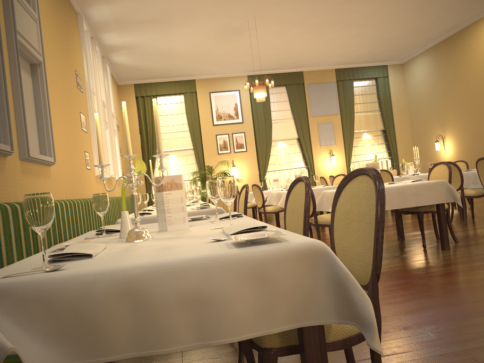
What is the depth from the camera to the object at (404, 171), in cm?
466.4
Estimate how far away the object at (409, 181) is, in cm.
497.4
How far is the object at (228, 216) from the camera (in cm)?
256.8
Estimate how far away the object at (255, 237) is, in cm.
130.5
